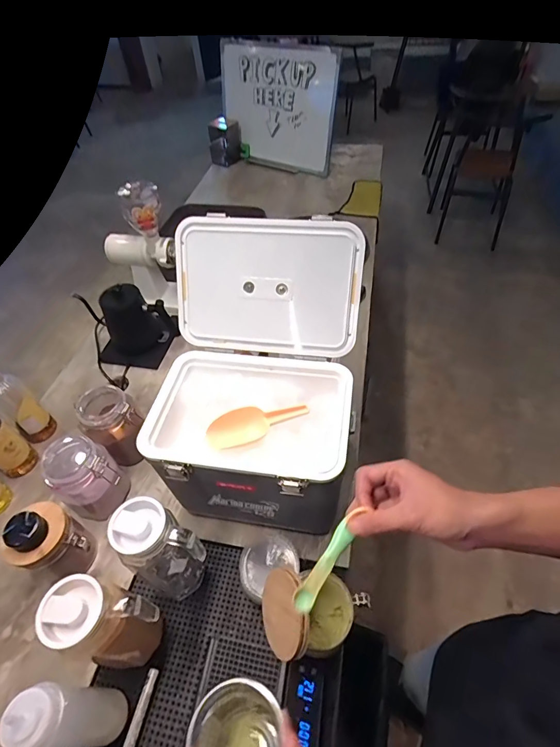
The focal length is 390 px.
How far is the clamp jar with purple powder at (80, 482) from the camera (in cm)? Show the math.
Edges: (49, 444), (118, 507)
Real size: about 17.9 cm
Apparent size = sqrt((118 - 49)^2 + (507 - 444)^2) = 93 px
Depth = focal length * real size / apparent size = 390 * 17.9 / 93 = 75.1 cm
